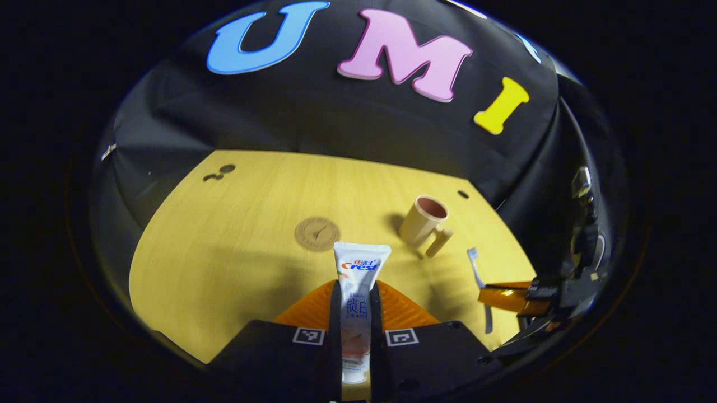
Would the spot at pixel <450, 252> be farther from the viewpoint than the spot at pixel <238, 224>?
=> yes
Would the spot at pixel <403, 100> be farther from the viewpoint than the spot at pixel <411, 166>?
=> no
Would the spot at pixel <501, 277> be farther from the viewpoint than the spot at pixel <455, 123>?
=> no
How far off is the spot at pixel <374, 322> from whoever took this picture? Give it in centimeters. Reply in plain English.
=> The distance from the camera to the spot at pixel <374, 322> is 7.8 centimetres.
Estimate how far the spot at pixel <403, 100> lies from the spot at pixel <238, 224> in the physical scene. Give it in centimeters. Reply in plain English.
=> The straight-line distance between the spot at pixel <238, 224> and the spot at pixel <403, 100> is 55.5 centimetres.
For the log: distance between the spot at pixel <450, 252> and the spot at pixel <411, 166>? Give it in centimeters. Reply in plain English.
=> Measured point to point, the spot at pixel <450, 252> and the spot at pixel <411, 166> are 40.4 centimetres apart.
